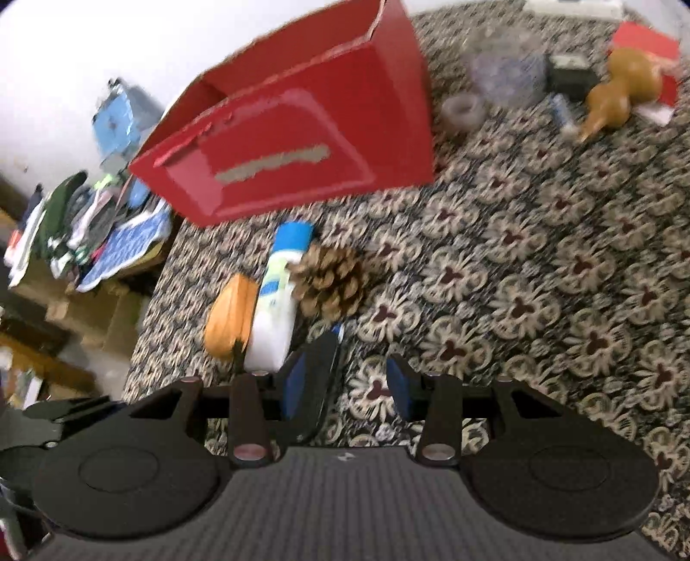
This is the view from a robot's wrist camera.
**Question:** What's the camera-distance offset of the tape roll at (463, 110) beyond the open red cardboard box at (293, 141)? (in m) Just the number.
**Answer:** 0.035

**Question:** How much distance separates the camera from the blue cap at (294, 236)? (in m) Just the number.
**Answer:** 0.252

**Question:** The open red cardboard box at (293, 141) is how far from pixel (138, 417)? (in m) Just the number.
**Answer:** 0.212

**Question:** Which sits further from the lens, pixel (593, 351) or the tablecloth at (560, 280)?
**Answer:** tablecloth at (560, 280)

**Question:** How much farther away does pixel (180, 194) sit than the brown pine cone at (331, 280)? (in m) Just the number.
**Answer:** 0.111

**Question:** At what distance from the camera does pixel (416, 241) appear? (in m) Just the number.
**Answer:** 0.223

